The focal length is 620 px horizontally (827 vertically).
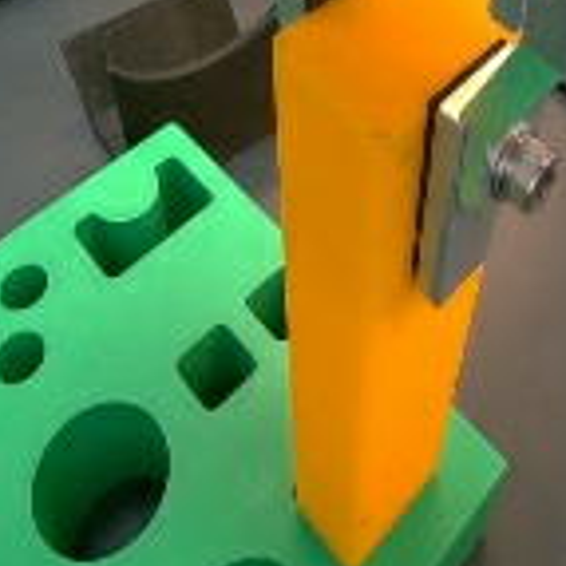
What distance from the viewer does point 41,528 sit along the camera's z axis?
9.73 inches

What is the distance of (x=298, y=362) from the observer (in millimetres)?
177

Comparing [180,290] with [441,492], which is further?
[180,290]

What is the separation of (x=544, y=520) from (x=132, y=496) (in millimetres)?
193

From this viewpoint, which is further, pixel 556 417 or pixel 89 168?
pixel 89 168

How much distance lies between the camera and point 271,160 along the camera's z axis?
415 millimetres

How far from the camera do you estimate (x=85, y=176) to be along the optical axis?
415 millimetres

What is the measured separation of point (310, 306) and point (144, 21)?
1.099 feet

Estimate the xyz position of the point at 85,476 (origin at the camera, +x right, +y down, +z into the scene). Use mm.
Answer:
(-87, 65, 282)

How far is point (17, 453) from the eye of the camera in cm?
25.6

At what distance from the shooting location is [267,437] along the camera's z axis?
251 mm

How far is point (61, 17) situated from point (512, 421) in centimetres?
41.3

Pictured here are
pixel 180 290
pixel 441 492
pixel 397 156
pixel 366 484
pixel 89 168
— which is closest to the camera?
pixel 397 156

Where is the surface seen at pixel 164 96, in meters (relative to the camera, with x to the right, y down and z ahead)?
(-0.067, -0.079, 0.368)

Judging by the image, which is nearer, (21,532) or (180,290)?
(21,532)

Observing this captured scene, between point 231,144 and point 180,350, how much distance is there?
6.43 inches

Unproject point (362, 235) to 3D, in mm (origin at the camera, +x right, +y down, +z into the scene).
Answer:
(17, -7, 129)

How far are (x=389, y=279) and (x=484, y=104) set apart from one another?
0.129 feet

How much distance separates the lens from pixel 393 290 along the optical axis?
0.142 meters

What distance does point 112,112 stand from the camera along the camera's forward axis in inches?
17.26

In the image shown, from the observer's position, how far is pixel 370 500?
195 mm

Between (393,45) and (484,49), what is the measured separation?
1.9cm

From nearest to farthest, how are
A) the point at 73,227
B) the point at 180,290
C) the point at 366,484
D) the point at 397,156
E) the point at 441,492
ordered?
the point at 397,156, the point at 366,484, the point at 441,492, the point at 180,290, the point at 73,227
